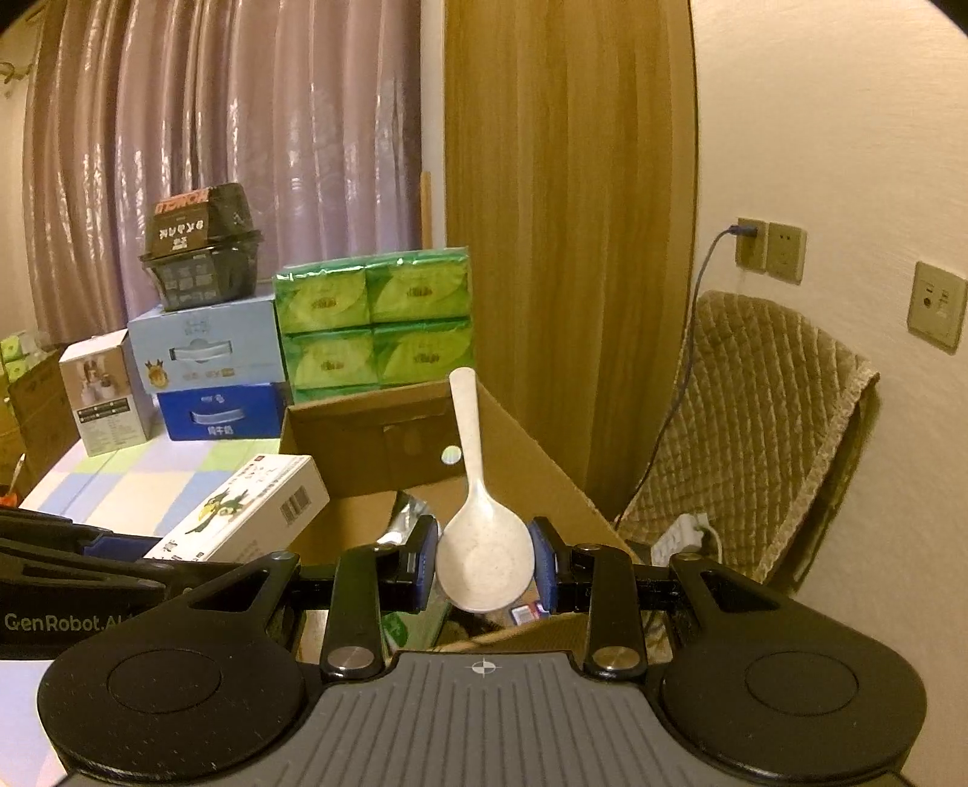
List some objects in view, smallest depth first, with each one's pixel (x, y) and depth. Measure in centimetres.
white brown product box: [260, 510], 16.9 cm
black plastic food container: [202, 218], 49.1 cm
open cardboard box: [366, 448], 49.1 cm
black plastic food container: [223, 270], 53.6 cm
green tissue pack: [331, 295], 54.7 cm
green tissue pack: [425, 285], 55.0 cm
wall socket: [785, 251], 55.6 cm
white brown product box: [111, 407], 56.5 cm
light blue box: [235, 342], 56.9 cm
green tissue pack: [343, 358], 58.2 cm
green tissue pack: [406, 353], 58.3 cm
chair with quilted cover: [764, 439], 58.4 cm
green tissue pack: [299, 396], 60.1 cm
blue milk carton box: [257, 411], 61.9 cm
wall socket: [750, 252], 64.0 cm
white power adapter: [685, 534], 68.9 cm

